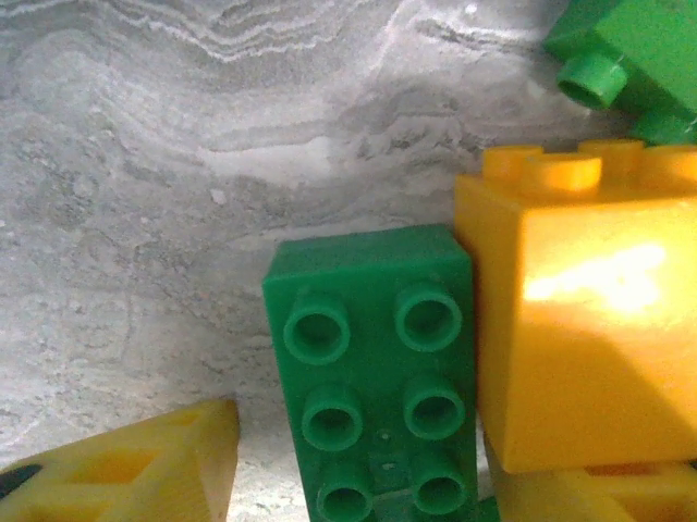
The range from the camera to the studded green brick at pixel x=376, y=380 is 0.07 metres.
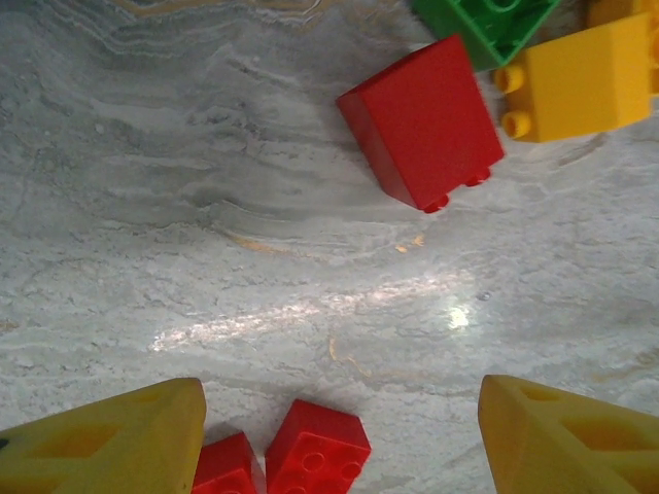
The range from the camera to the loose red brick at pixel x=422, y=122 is 0.11 metres.
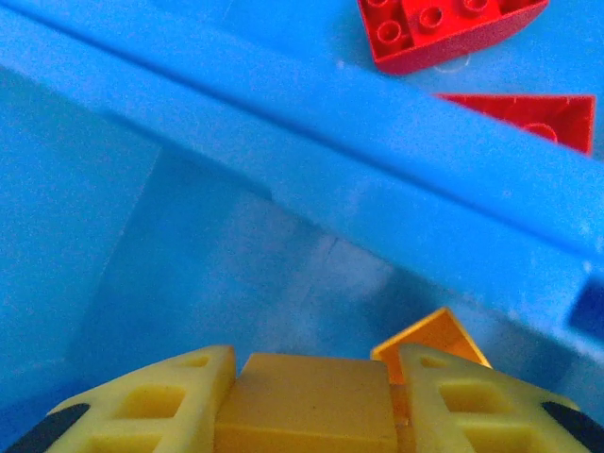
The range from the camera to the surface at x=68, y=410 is 0.06 metres.
